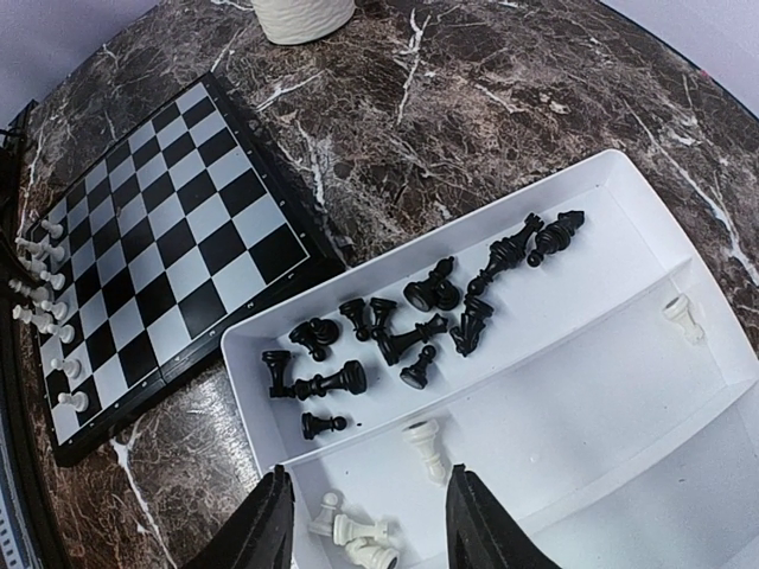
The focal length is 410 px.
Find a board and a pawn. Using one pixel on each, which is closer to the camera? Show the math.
Board: at (187, 236), depth ≈ 27.8 cm
Pawn: at (312, 426), depth ≈ 21.4 cm
Compare the depths: 21.4 < 27.8
Closer to the camera: pawn
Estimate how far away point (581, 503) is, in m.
0.17
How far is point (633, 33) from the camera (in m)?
0.28
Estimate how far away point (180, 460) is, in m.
0.23
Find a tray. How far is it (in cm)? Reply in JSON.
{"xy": [610, 429], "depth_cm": 18.6}
